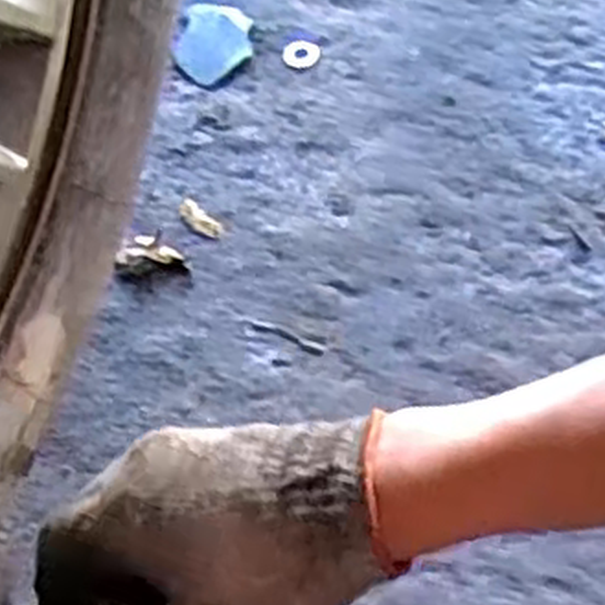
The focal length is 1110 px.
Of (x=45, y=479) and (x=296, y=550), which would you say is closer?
(x=296, y=550)

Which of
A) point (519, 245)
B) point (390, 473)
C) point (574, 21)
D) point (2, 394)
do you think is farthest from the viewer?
point (574, 21)

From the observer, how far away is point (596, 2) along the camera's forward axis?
0.83 m

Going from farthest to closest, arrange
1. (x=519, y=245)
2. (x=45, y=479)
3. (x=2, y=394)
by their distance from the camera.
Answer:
(x=519, y=245) > (x=45, y=479) > (x=2, y=394)

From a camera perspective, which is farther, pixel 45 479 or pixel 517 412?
pixel 45 479

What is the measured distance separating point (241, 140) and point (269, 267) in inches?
4.37

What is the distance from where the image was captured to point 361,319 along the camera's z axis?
682 millimetres

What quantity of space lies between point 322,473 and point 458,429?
0.165 feet

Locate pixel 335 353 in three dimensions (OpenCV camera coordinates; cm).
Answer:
(2.0, 3.1, 67.1)

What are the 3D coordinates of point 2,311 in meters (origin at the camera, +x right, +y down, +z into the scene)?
(-0.124, 0.004, 0.462)

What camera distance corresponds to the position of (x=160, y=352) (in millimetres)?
680

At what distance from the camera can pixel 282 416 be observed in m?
0.65

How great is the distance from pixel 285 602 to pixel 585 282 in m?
0.38

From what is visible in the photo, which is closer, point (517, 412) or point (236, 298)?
point (517, 412)

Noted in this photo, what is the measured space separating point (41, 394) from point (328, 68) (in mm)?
403

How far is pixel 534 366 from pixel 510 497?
11.76 inches

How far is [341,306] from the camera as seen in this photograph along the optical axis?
27.07 inches

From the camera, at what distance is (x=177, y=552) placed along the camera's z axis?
14.98 inches

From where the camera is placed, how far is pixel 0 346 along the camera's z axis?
0.47 m

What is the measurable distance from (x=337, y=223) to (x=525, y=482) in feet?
1.24

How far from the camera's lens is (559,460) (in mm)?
361

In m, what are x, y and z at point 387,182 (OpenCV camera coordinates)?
(0.056, -0.079, 0.740)

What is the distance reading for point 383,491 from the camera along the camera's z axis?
36.9cm
